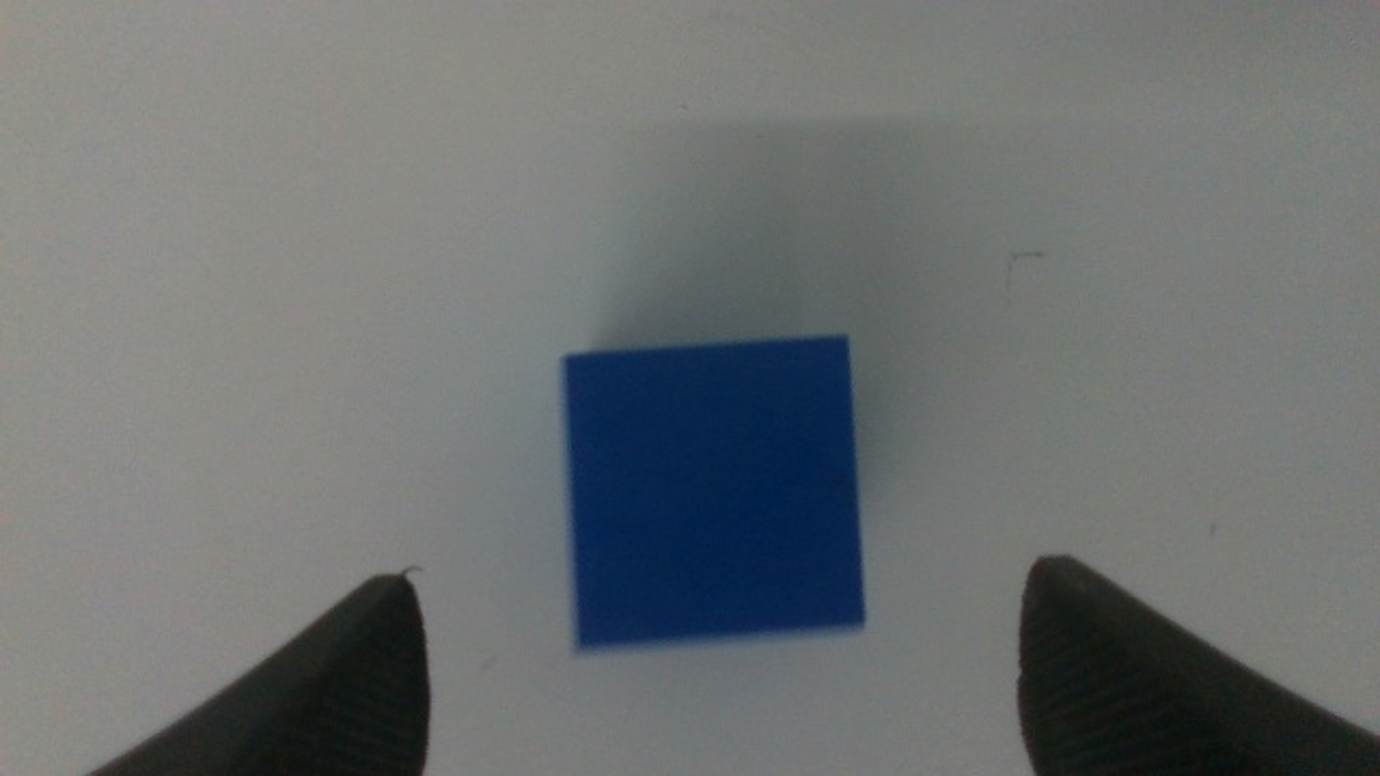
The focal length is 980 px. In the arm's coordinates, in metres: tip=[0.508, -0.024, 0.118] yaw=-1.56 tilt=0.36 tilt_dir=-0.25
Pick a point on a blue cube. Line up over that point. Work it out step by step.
Blue cube: pixel (712, 494)
Going straight down, the gripper lands at: (687, 563)
Error right in the picture ≈ 0.004 m
Error up in the picture ≈ 0.012 m
Picture right, in the arm's axes = (cos(yaw), sin(yaw)) = (cos(-1.56), sin(-1.56)) = (0.011, -1.000)
Picture up, in the arm's axes = (-sin(yaw), cos(yaw)) = (1.000, 0.011)
Move = error right × picture right + error up × picture up = 0.004 × (0.011, -1.000) + 0.012 × (1.000, 0.011) = (0.012, -0.004) m
Goal = tip + move = (0.508, -0.024) + (0.012, -0.004) = (0.520, -0.028) m
Length of the move = √(0.012² + (-0.004)²) = 0.013 m
Lined up already (within 0.02 m)? 0.013 < 0.02, so yes
